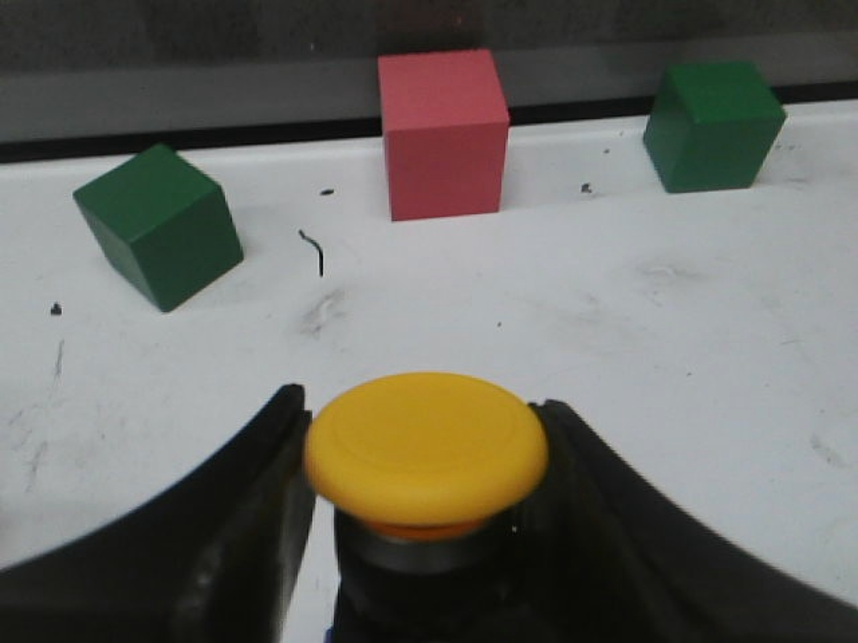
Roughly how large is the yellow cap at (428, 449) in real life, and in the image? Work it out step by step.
Real span ≈ 3.7 cm
Edge pixels: (306, 449), (547, 449)
Span in the image = 547 − 306 = 241 px
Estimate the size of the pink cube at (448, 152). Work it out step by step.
Real span ≈ 8.3 cm
Edge pixels: (440, 53), (453, 214)
Span in the image = √((453 − 440)² + (214 − 53)²) = 162 px
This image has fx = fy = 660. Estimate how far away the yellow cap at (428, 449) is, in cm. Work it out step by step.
Depth = focal length × real span ÷ span in the image = 660 × 3.7 ÷ 241 = 10.1 cm
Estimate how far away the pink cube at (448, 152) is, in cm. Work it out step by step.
Depth = focal length × real span ÷ span in the image = 660 × 8.3 ÷ 162 = 33.8 cm
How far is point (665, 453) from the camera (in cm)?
27.1
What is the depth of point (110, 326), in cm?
31.0
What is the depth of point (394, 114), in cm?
31.2
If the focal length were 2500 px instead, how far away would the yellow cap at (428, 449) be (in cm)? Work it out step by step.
Depth = focal length × real span ÷ span in the image = 2500 × 3.7 ÷ 241 = 38.4 cm
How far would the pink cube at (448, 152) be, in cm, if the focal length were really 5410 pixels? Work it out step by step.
Depth = focal length × real span ÷ span in the image = 5410 × 8.3 ÷ 162 = 277.2 cm
